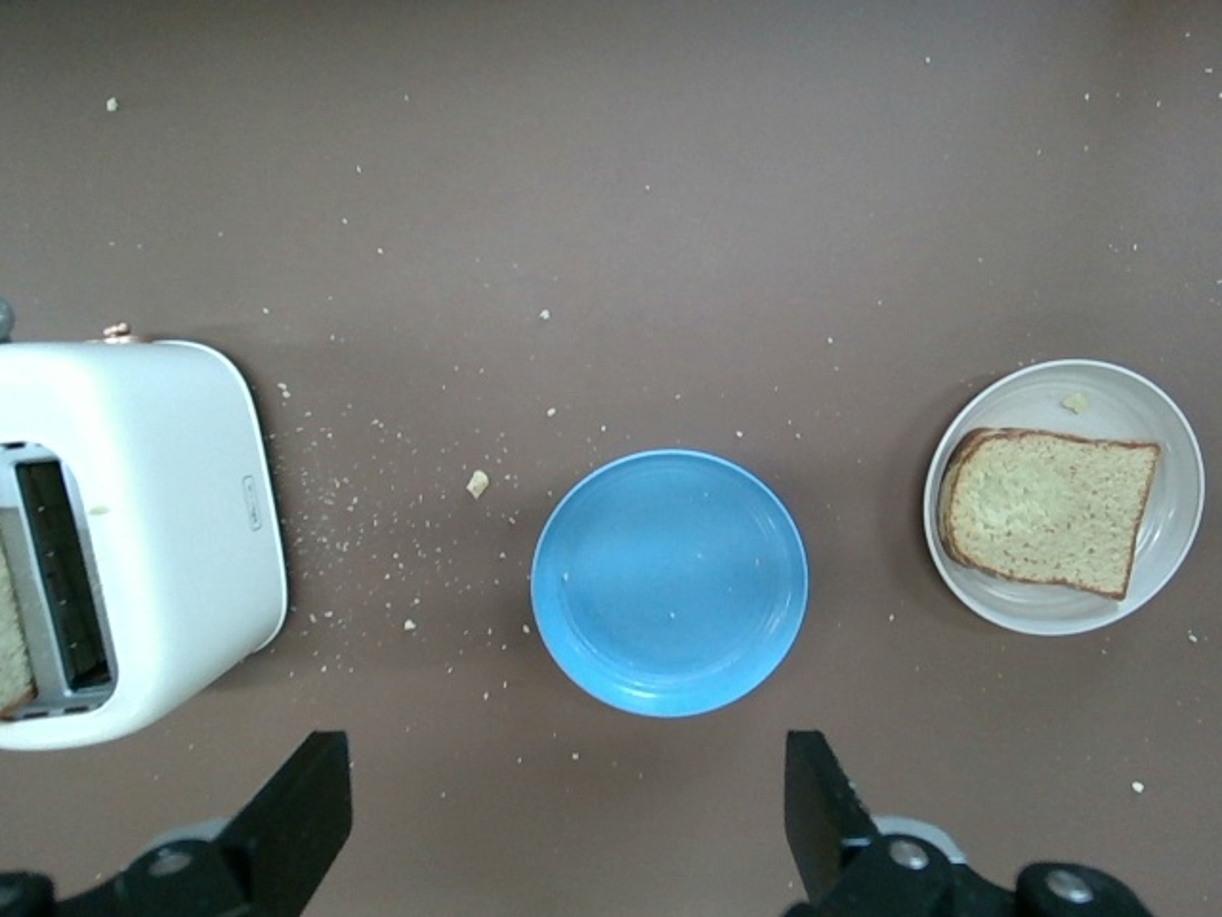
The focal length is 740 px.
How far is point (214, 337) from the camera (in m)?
0.527
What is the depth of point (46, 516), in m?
0.401
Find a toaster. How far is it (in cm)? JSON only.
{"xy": [182, 516], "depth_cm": 42.2}
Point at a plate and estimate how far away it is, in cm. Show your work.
Pixel: (1169, 436)
Endpoints: (1064, 360), (1064, 635)
Size in pixels = 635 - 360 = 275 px
Physical size ~ 19.9 cm
Distance from the camera = focal length * physical size / size in pixels = 740 * 19.9 / 275 = 53.5 cm
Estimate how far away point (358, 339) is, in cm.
52.7
